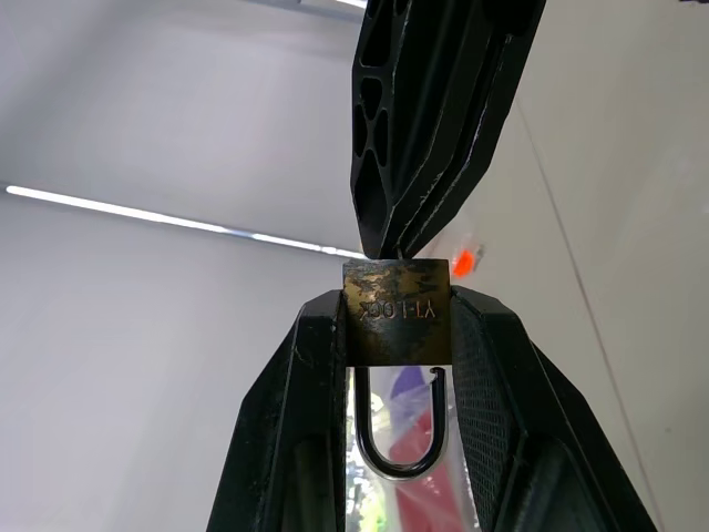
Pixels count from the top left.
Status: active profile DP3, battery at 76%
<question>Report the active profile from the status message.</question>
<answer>DP3</answer>
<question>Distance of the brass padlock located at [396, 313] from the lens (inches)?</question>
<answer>3.8 in, roughly.</answer>
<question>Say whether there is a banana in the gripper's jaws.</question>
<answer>No, there is no banana in the gripper's jaws.</answer>
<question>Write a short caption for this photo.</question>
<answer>Black gripper holding a brass padlock</answer>
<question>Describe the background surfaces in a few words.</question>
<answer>Plain pale grey and off-white surfaces</answer>
